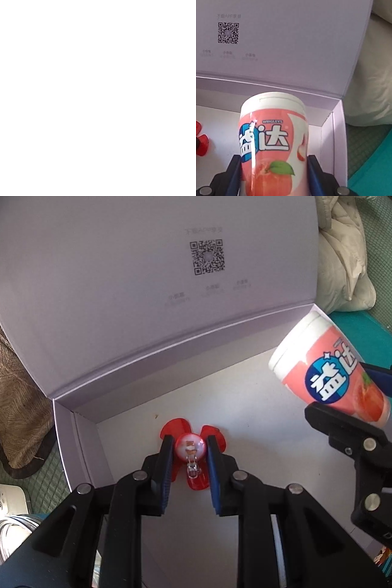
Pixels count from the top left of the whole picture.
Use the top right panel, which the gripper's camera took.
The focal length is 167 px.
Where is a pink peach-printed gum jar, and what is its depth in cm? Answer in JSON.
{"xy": [274, 157], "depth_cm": 9.3}
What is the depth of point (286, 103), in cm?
10.9
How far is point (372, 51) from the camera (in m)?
0.128
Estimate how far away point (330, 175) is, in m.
0.089
